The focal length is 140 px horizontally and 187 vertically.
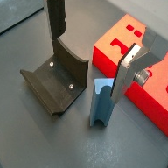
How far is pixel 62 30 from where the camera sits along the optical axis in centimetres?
17.0

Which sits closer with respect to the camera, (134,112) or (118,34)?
(134,112)

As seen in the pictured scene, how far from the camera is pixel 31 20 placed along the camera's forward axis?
17.72 inches

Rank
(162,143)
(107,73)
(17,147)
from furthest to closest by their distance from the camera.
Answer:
(107,73), (162,143), (17,147)

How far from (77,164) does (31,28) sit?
0.341m

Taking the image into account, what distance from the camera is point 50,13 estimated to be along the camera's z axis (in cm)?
14.8

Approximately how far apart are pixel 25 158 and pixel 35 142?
2.8 centimetres

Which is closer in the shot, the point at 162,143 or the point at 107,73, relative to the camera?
the point at 162,143

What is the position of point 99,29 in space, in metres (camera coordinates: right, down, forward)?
(0.049, -0.133, 0.447)

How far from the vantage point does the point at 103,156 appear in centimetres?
27.2

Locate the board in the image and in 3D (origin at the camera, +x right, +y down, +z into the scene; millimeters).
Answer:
(108, 52), at (59, -56, 330)

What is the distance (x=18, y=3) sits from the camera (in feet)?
1.428

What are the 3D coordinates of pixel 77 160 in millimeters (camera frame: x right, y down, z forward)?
(-13, 113, 265)

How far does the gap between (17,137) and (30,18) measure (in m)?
0.308

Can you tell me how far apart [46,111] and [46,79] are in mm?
65

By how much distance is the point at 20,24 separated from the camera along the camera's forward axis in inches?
17.31

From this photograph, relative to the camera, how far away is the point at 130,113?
12.52 inches

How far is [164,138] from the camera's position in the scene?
29.6 cm
